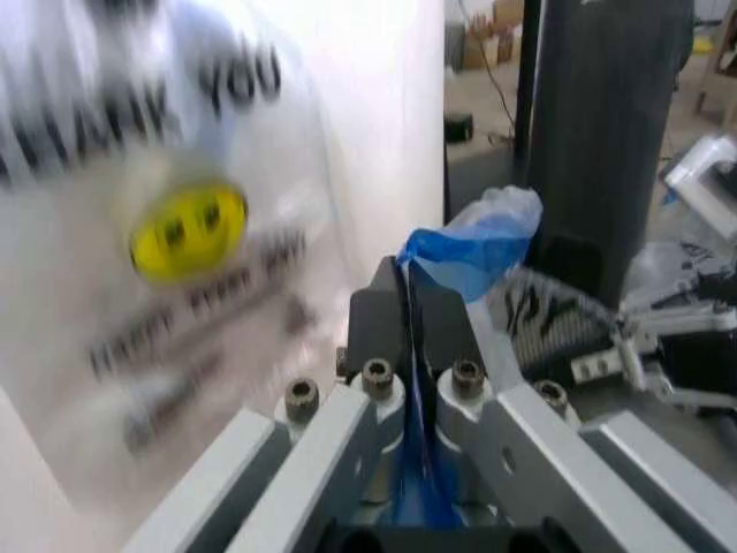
[INFO] more distant of the spot at [47, 224] / the spot at [355, 161]: the spot at [355, 161]
[INFO] more distant of the spot at [275, 386] / the spot at [202, 80]: the spot at [275, 386]
[INFO] more distant of the spot at [105, 262] / the spot at [275, 83]: the spot at [275, 83]
[INFO] the spot at [70, 199] z distance from camera: 10.9 inches
[INFO] direct distance the spot at [70, 199]–the spot at [105, 262]: 1.7 inches
